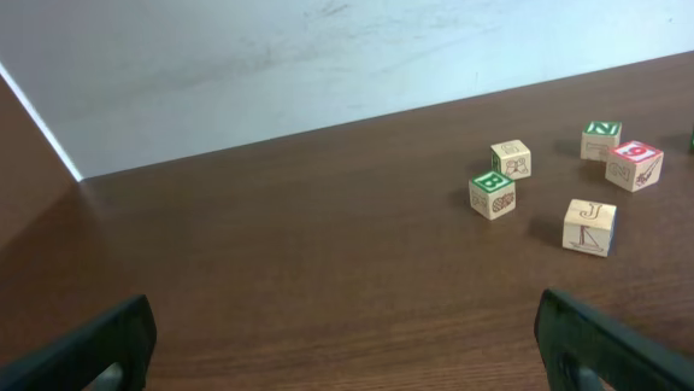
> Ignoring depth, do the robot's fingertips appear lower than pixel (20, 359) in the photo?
no
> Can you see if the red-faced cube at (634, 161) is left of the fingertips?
no
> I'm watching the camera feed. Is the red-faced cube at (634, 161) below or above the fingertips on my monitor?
above
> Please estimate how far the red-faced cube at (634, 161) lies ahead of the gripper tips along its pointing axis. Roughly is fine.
~9 inches
